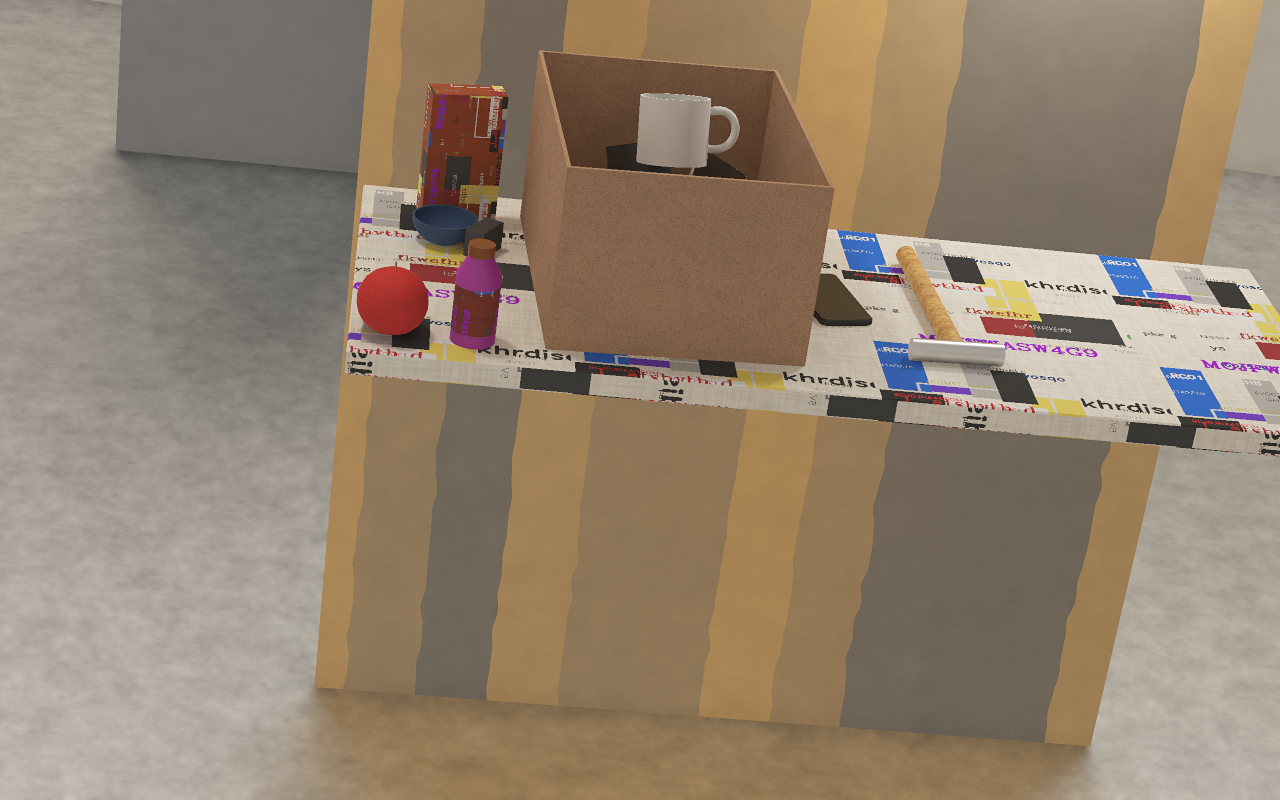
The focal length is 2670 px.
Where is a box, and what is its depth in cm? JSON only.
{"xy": [463, 147], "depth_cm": 326.2}
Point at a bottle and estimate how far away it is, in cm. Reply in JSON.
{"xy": [476, 297], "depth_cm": 296.0}
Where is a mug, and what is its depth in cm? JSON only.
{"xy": [679, 130], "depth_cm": 313.9}
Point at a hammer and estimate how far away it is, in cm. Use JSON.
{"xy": [942, 324], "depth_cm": 316.1}
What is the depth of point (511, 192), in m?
3.653
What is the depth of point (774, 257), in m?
2.994
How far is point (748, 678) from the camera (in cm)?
401.2
